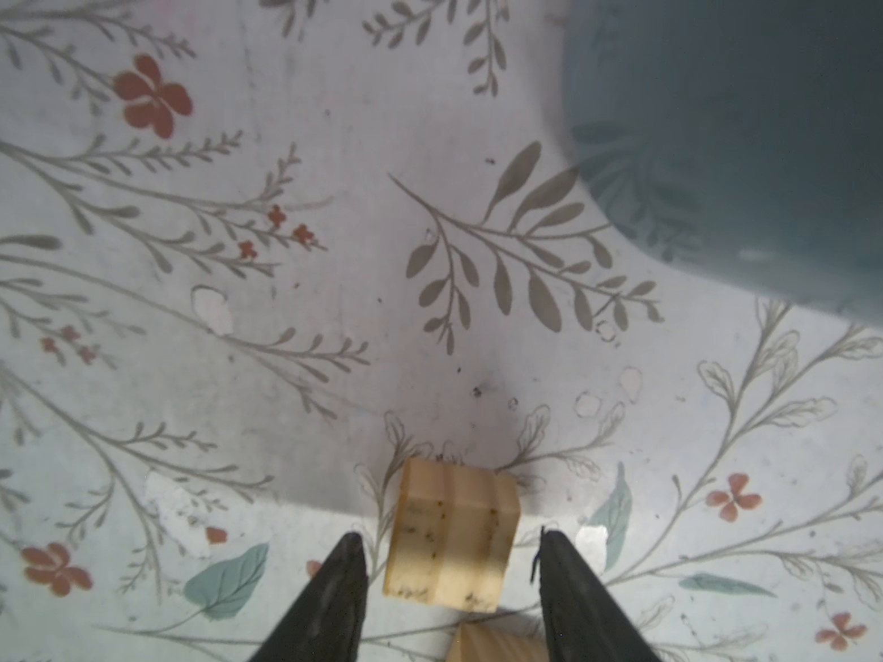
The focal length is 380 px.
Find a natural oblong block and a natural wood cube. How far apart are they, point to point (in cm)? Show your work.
Natural oblong block: at (457, 516), depth ≈ 9.0 cm
Natural wood cube: at (487, 655), depth ≈ 11.0 cm
Offset across the image ≈ 4.7 cm
Depth offset = 11.0 - 9.0 = 2.0 cm
Straight-line distance = sqrt(offset across the image^2 + depth offset^2) = sqrt(4.7^2 + 2.0^2) = 5.1 cm
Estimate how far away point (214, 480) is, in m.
0.10
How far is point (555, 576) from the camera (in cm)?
8.2
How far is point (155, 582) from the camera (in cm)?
11.4
